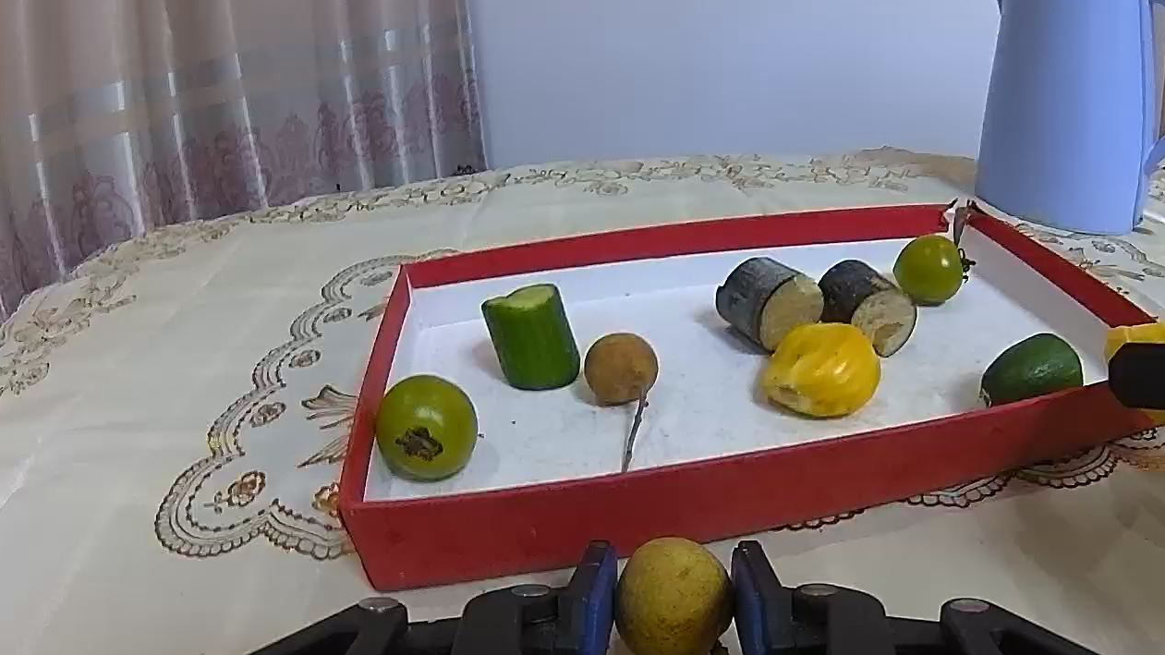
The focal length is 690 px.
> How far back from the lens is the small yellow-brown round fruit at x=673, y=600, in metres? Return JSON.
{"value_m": 0.130}
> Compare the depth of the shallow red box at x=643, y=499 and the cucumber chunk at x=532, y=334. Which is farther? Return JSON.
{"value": "cucumber chunk"}
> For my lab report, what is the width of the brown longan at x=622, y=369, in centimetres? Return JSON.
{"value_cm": 2.9}
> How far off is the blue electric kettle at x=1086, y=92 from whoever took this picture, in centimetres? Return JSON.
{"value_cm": 42.8}
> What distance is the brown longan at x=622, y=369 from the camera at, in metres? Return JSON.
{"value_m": 0.253}
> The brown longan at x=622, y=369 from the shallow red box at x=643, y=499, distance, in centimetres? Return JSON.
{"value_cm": 7.9}
